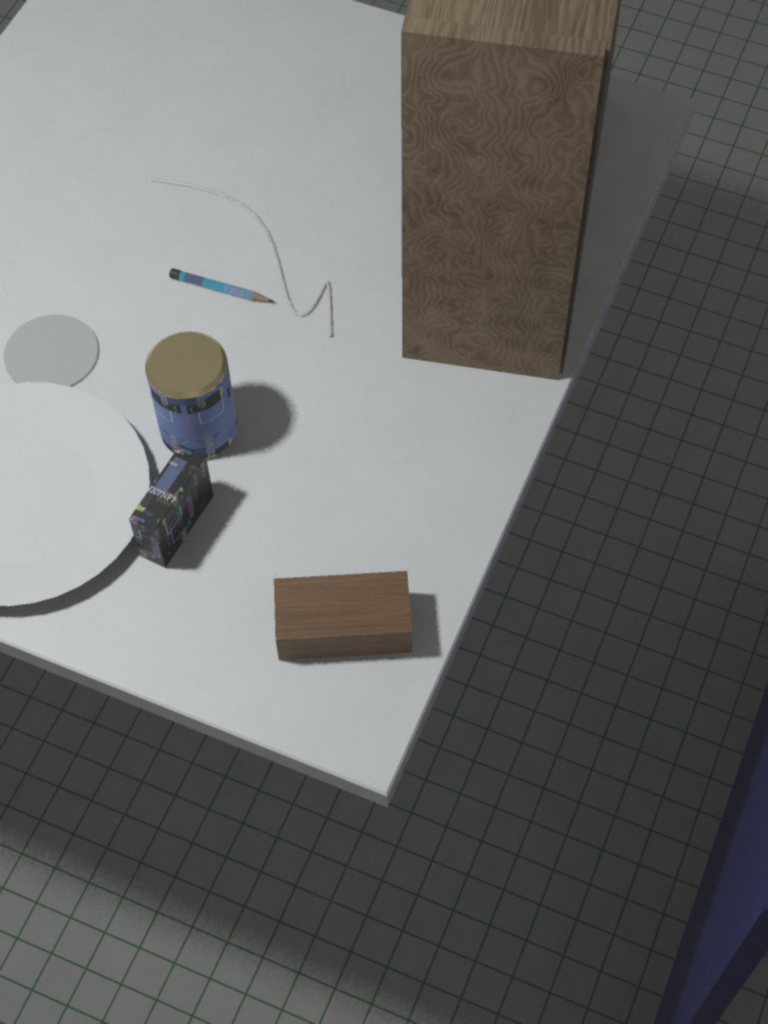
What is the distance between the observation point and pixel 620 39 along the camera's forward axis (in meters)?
2.988

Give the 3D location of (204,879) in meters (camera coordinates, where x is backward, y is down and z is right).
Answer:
(-2.191, 0.499, -0.244)

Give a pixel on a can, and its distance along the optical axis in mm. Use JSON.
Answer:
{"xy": [192, 393], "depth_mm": 1425}

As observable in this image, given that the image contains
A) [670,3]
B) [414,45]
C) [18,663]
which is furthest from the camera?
[670,3]

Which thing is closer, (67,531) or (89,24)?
(67,531)

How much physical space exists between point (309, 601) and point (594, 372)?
1314mm

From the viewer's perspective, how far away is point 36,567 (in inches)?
57.26

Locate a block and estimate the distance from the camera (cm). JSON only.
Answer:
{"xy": [342, 615], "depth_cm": 138.8}

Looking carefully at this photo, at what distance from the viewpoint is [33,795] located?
2254mm

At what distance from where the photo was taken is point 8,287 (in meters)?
1.625

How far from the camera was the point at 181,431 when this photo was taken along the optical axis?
4.834ft

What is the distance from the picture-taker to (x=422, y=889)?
7.152ft

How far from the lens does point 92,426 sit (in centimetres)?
152.3

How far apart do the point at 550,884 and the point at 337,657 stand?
0.896 meters

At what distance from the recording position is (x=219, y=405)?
145.8 centimetres

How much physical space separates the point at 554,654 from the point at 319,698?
101.0cm

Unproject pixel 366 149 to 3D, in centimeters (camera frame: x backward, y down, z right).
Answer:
(-171.4, -38.5, -1.9)

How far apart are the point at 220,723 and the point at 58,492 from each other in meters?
0.281

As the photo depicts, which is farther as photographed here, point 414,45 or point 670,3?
point 670,3
